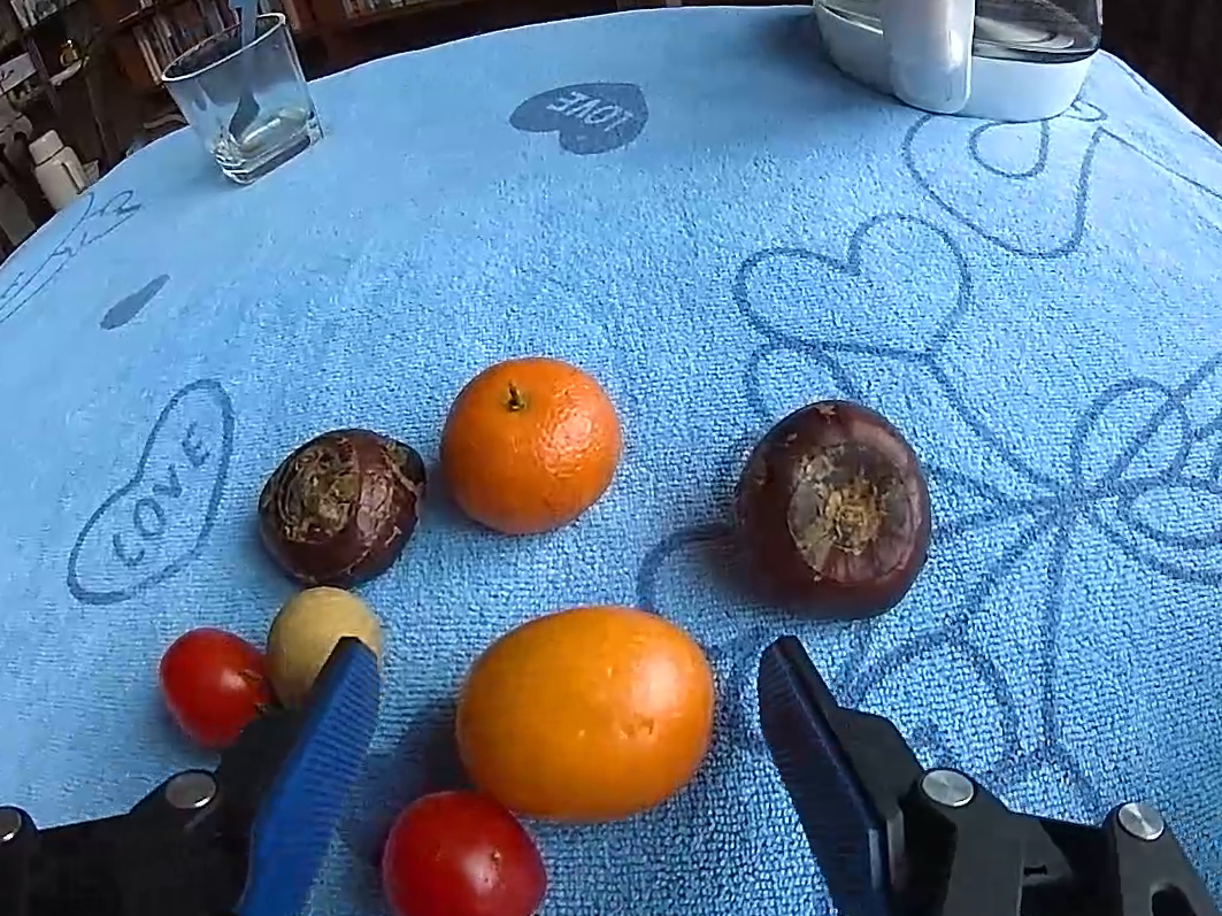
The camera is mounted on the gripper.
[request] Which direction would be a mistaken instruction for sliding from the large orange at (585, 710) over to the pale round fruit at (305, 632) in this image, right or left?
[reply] Right
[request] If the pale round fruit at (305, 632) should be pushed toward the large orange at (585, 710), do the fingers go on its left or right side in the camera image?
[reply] Left
